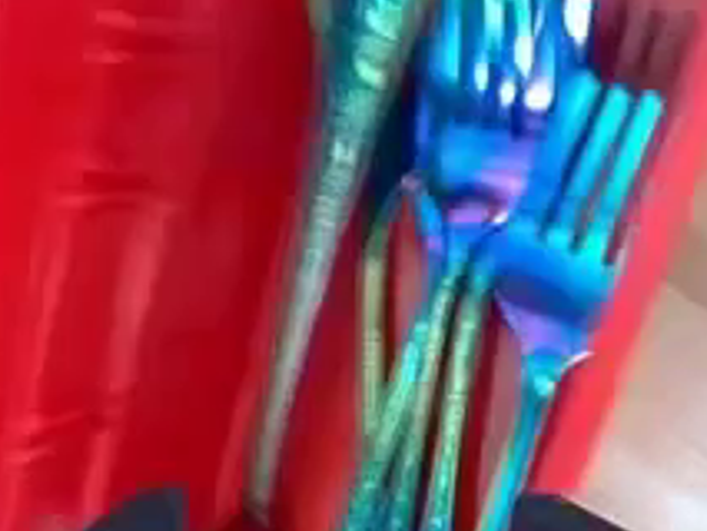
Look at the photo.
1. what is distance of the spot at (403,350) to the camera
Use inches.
8.0 in
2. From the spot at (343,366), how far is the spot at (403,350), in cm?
1.7 cm
